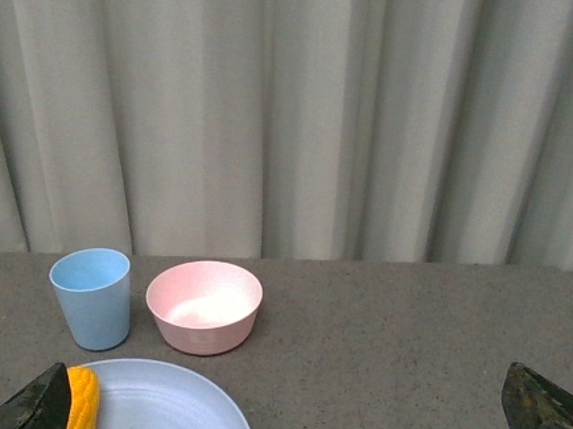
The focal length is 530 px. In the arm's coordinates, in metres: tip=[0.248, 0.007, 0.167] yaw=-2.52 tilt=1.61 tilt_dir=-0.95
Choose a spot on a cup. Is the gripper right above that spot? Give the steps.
Cup: pixel (95, 291)
Spot straight below the gripper: below the image
Error right in the image ≈ -0.139 m
Error up in the image ≈ 0.336 m
Image right, in the arm's axes = (cos(yaw), sin(yaw)) = (cos(-2.52), sin(-2.52)) = (-0.813, -0.582)
Image up, in the arm's axes = (-sin(yaw), cos(yaw)) = (0.582, -0.813)
Move = error right · image right + error up · image up = -0.139 · (-0.813, -0.582) + 0.336 · (0.582, -0.813) = (0.309, -0.192) m
New position = tip + move = (0.248, 0.007) + (0.309, -0.192) = (0.557, -0.185) m
Distance to move = √(0.309² + (-0.192)²) = 0.364 m
Lined up (within 0.02 m)? 0.364 ≥ 0.02, so no
